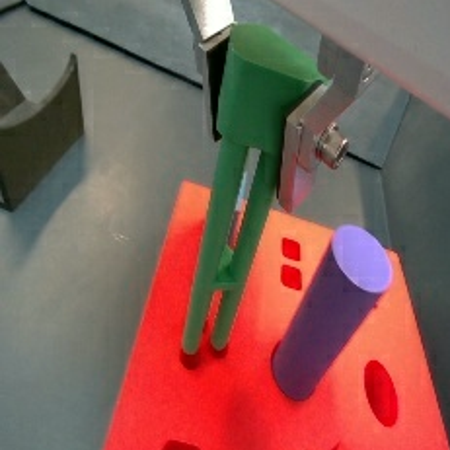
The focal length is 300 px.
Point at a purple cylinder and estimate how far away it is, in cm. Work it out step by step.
Location: (353, 269)
Edge pixels: (302, 301), (356, 328)
Apparent size = sqrt((356 - 302)^2 + (328 - 301)^2) = 60 px
Physical size: about 3.1 cm
Depth = focal length * physical size / apparent size = 300 * 3.1 / 60 = 15.5 cm
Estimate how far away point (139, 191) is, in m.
0.346
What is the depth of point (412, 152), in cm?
43.7
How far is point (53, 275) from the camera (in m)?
0.268
